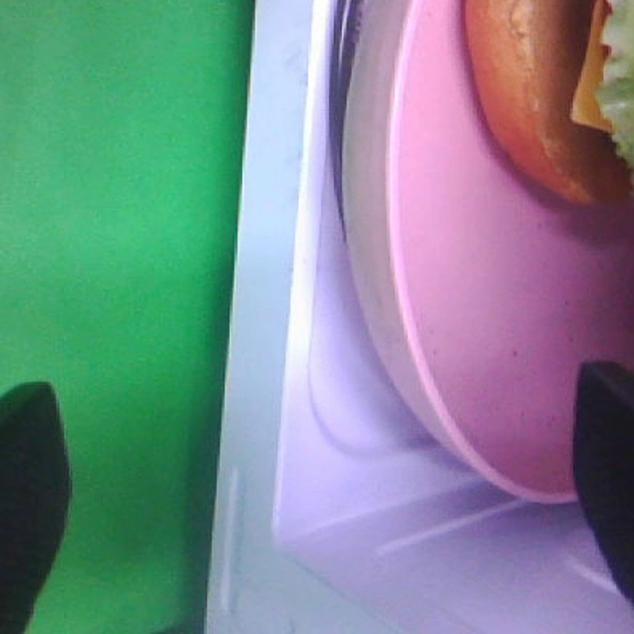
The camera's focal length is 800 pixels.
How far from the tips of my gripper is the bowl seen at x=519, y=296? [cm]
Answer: 15.9 centimetres
